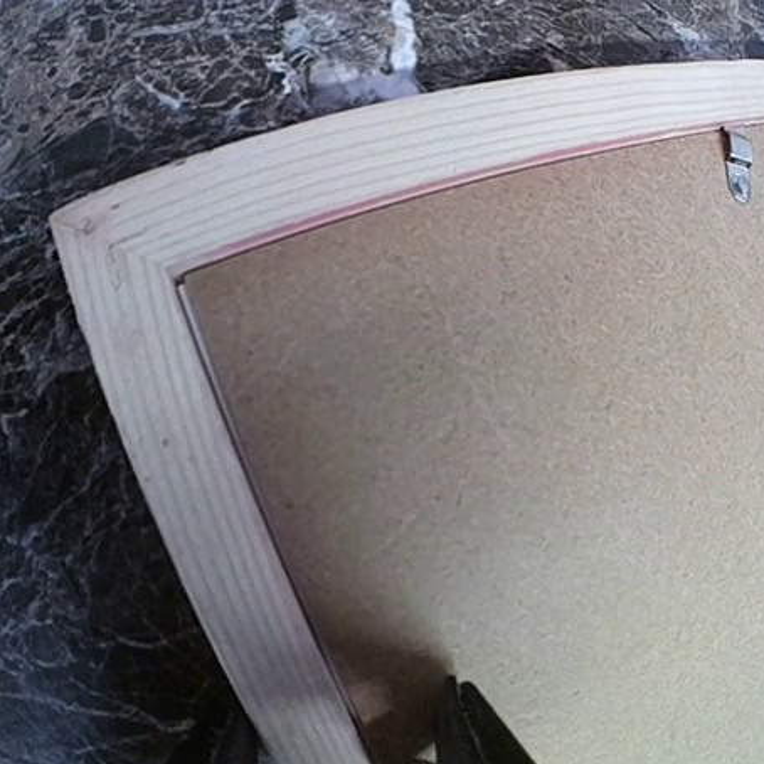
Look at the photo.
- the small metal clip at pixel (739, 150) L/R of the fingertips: right
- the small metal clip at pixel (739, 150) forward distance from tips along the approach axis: 0.054 m
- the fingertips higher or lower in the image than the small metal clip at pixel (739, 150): lower
